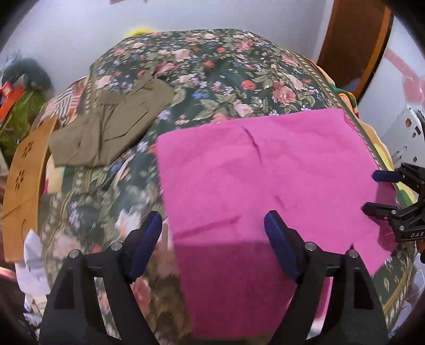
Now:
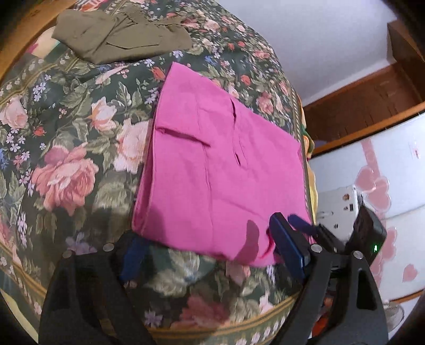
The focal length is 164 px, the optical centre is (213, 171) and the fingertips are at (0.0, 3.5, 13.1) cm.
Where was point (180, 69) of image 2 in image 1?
[169, 141]
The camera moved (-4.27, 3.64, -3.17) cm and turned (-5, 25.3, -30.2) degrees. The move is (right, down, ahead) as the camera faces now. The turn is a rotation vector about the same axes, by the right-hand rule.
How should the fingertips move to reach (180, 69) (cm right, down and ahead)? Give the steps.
Match in image 1: (169, 141)
Lens distortion: noticeable, but triangulation still works here
Corrected for the turn = (169, 141) rotated by (5, -25.3, 30.2) degrees = (110, 73)
Parallax in x = 110 - 180 = -70 px
Pixels from centre = 110 - 213 = -103 px
Depth = (focal length · move right - pixels from centre · move ahead) / parallax = (164 · (-4.27) - (-103) · (-3.17)) / (-70) = (-700.28 - 326.51) / (-70) = -1026.79 / (-70) = 14.7 cm
Right of the camera ≈ -3.5 cm
Down from the camera ≈ -10.8 cm
From the fingertips = (right, down, depth) - fingertips = (-3.5, -10.8, 14.7) - (0.0, 3.5, 13.1) = (-3.5, -14.3, 1.6) cm
Between the fingers? no
